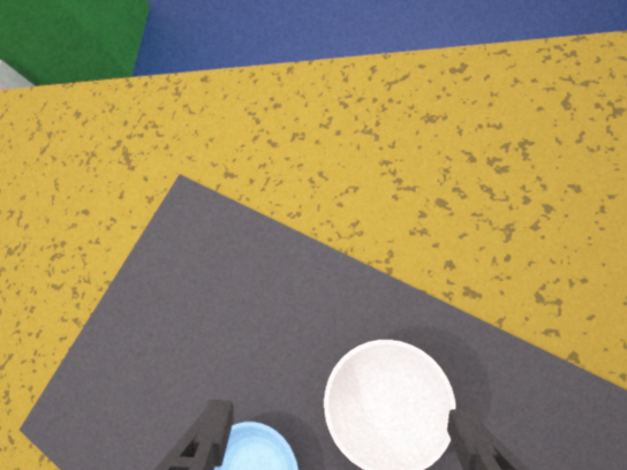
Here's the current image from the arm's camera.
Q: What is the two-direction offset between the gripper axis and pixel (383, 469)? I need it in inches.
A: right by 1.8 inches, down by 6.5 inches
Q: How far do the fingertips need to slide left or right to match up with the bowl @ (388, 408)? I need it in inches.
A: right by 2.1 inches
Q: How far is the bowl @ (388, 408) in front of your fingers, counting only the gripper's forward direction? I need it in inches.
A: 8.0 inches
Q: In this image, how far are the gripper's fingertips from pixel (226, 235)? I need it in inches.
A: 13.6 inches
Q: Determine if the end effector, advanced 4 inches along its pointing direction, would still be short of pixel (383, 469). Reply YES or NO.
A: YES
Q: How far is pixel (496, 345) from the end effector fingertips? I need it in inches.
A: 10.8 inches
